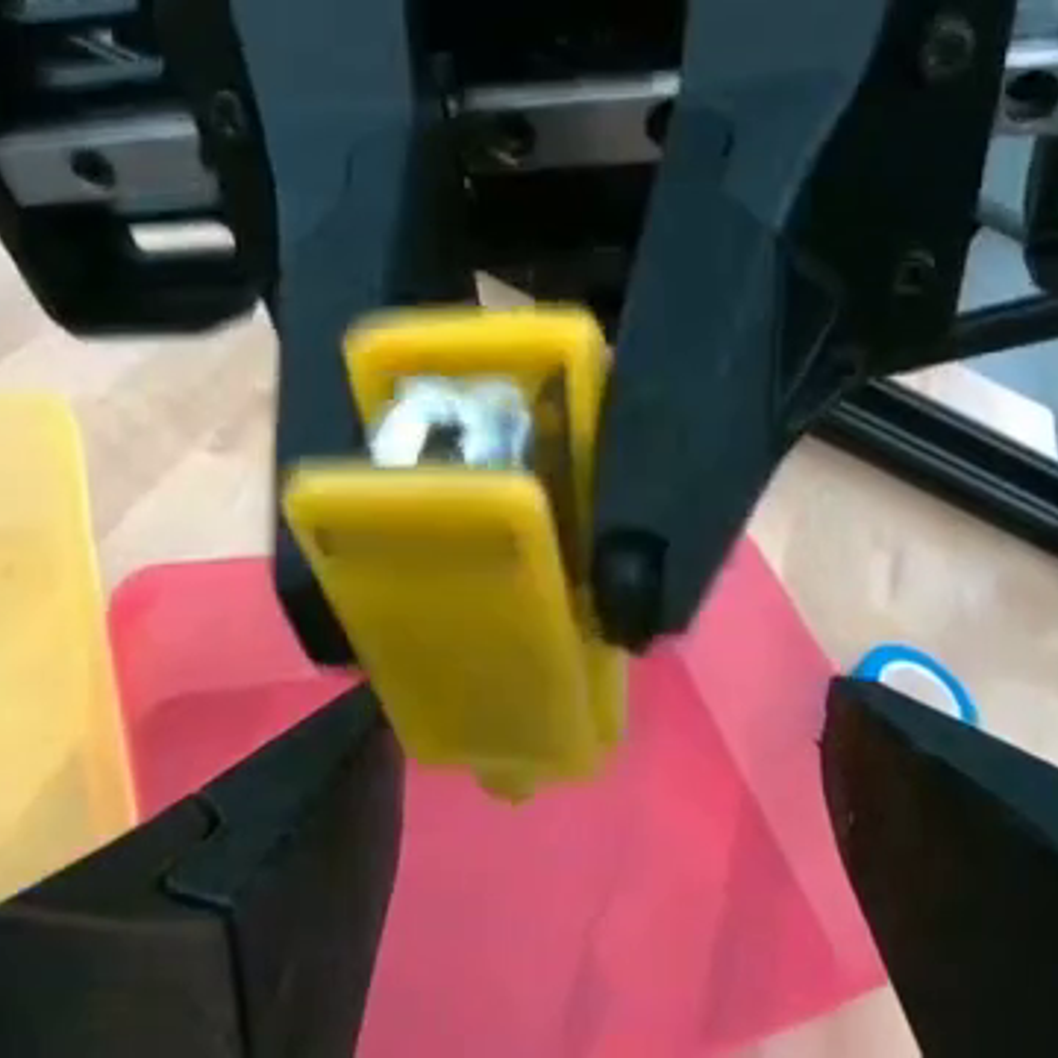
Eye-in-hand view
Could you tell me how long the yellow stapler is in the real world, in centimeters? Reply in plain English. 3.5 centimetres end to end.
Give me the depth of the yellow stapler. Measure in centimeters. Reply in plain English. The yellow stapler sits about 5.9 centimetres away.
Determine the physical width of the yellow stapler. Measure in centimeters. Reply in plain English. roughly 1.9 centimetres
